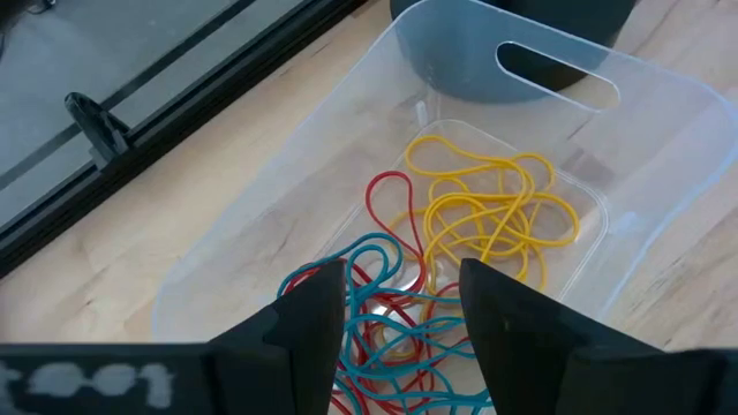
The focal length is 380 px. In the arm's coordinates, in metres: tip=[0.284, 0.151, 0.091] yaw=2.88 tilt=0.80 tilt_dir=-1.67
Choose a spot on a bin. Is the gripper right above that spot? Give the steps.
Bin: at (646, 150)
Going straight down, the gripper lands at: (420, 321)
Error right in the picture ~ 0.131 m
Error up in the picture ~ 0.090 m
Picture right, in the arm's axes = (cos(yaw), sin(yaw)) = (cos(2.88), sin(2.88)) = (-0.966, 0.259)
Picture up, in the arm's axes = (-sin(yaw), cos(yaw)) = (-0.259, -0.966)
Move = error right * picture right + error up * picture up = 0.131 * (-0.966, 0.259) + 0.090 * (-0.259, -0.966) = (-0.150, -0.053) m
Target = tip + move = (0.284, 0.151) + (-0.150, -0.053) = (0.134, 0.098) m
Length of the move = sqrt((-0.150)**2 + (-0.053)**2) = 0.159 m
Lined up (within 0.02 m)? 0.159 >= 0.02, so no
